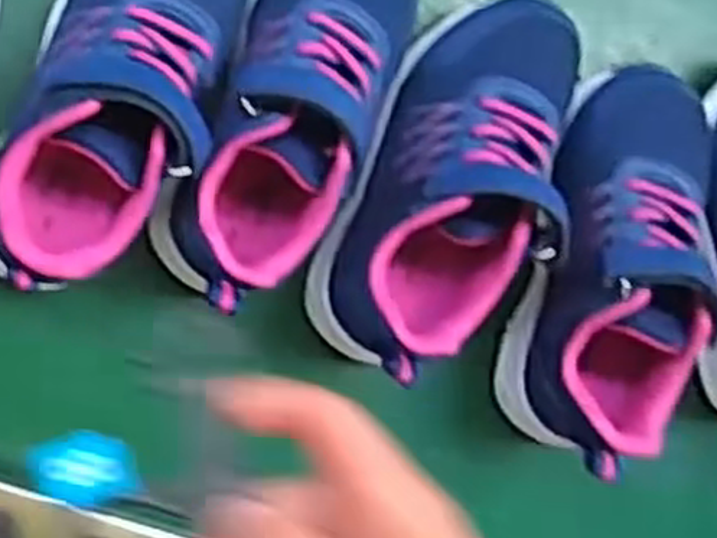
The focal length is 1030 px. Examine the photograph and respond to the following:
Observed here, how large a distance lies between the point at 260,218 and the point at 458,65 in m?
0.10

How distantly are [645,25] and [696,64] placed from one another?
0.03m

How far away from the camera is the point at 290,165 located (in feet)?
1.35

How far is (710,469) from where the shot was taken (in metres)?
0.61

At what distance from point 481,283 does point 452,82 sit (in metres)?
0.09

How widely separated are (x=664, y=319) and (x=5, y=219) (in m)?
0.28

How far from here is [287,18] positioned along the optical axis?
0.42 m

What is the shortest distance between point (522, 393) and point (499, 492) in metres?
0.22

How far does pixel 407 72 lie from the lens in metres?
0.47

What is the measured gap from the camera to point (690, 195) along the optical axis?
499 millimetres

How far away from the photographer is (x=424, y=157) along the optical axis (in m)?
0.45

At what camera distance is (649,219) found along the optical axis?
1.565ft

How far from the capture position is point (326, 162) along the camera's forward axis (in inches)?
16.12

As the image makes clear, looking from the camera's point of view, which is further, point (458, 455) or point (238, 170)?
point (458, 455)

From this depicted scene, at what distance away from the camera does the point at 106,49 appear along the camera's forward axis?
0.39 m

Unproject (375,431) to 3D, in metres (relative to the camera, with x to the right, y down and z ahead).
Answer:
(0.003, 0.049, 0.330)

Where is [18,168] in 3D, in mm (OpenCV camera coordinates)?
(-129, -38, 375)

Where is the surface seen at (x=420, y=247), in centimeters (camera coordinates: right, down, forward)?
(2.3, -1.0, 47.7)

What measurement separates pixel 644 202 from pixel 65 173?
0.796 ft
